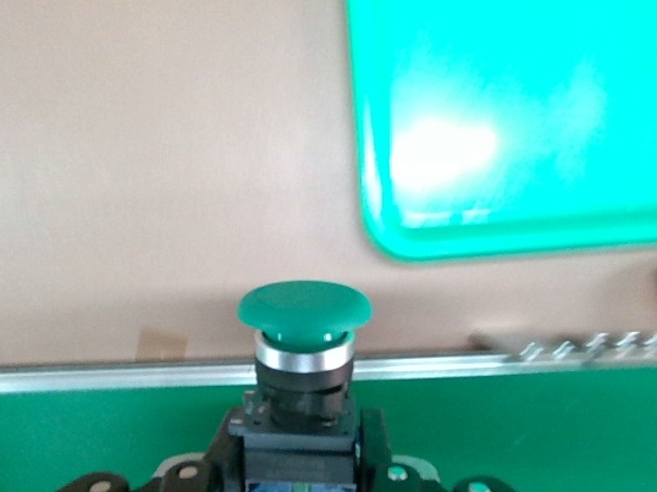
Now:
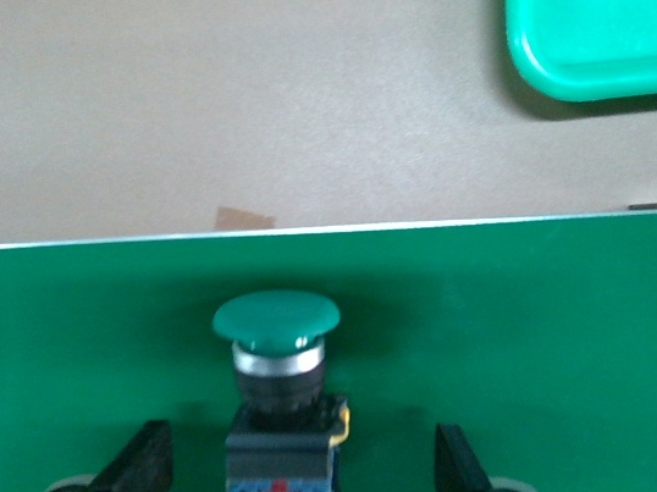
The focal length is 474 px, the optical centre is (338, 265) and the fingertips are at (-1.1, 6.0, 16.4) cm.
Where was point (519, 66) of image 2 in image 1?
[373, 230]
